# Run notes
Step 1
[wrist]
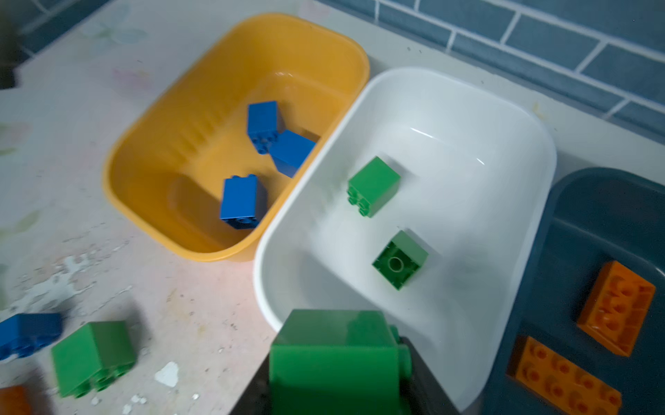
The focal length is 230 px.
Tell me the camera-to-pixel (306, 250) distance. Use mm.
approx. 224 millimeters
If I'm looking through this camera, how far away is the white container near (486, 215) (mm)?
approx. 233 millimeters
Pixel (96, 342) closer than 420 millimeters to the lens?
yes
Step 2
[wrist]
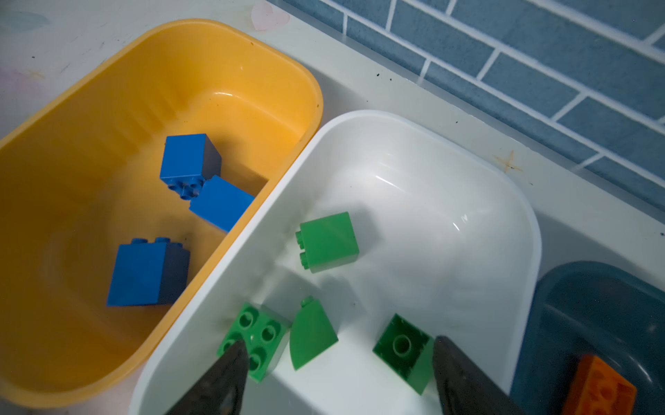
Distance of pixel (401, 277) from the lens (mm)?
approx. 198 millimeters
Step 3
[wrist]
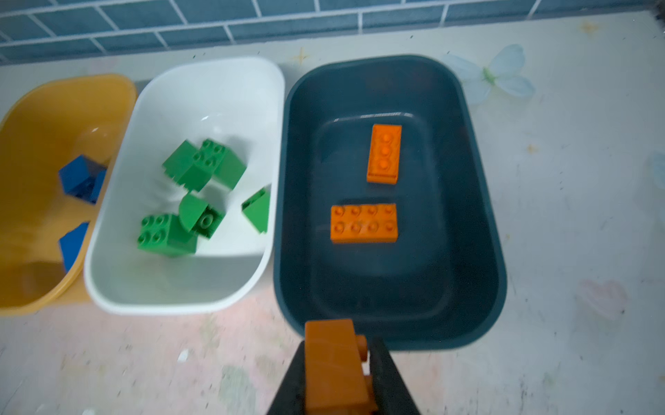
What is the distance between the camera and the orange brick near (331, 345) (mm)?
approx. 80 millimeters
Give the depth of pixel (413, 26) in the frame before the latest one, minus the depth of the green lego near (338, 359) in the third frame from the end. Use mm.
204 millimeters
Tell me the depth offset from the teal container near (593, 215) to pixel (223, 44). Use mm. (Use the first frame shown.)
approx. 40 millimeters
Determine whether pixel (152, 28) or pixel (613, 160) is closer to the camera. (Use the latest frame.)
pixel (613, 160)
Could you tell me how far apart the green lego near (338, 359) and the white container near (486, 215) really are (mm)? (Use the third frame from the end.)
approx. 223 millimeters
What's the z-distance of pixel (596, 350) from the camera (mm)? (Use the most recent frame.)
approx. 196 millimeters
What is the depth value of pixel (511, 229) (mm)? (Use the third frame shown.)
approx. 234 millimeters
